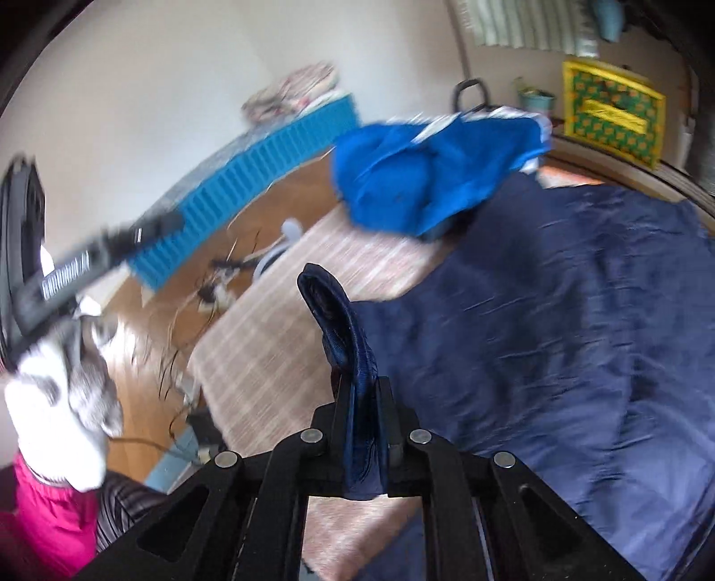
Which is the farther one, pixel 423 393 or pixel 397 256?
pixel 397 256

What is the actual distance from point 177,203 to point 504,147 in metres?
1.57

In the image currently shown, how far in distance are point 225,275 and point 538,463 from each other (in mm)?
1085

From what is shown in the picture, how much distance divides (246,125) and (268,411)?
7.948 feet

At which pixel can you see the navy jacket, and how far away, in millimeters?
(558, 322), 176 millimeters

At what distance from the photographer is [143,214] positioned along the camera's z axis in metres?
1.67

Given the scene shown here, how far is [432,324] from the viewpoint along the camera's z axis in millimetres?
257

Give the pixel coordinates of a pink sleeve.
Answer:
[44, 509]

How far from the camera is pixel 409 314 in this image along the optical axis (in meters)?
0.28

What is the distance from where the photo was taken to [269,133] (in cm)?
134.0

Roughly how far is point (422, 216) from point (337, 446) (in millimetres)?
279

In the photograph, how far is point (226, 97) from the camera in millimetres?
1565

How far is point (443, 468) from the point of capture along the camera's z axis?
6.1 cm

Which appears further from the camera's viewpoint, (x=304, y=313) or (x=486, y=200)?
(x=304, y=313)

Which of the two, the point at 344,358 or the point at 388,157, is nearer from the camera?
the point at 344,358

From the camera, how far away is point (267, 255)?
992 millimetres

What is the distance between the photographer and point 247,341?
363 millimetres

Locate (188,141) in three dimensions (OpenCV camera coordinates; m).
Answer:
(-1.383, -1.328, 1.605)

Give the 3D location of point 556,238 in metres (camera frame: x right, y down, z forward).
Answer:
(0.167, -0.057, 0.185)
